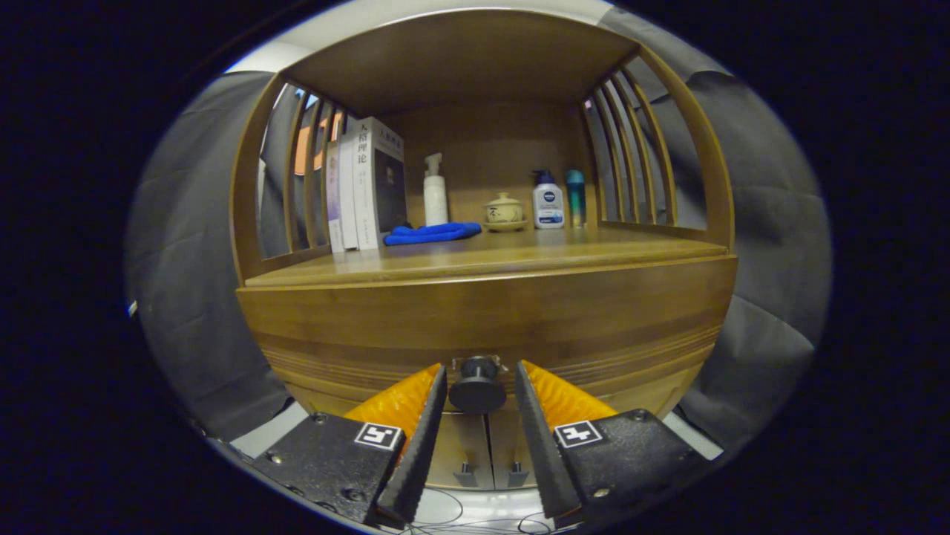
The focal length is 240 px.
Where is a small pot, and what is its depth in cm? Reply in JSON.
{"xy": [502, 210], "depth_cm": 41.4}
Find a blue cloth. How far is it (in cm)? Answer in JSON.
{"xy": [453, 231], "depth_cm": 36.4}
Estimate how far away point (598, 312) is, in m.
0.153
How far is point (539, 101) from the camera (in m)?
0.403
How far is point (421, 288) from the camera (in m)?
0.153
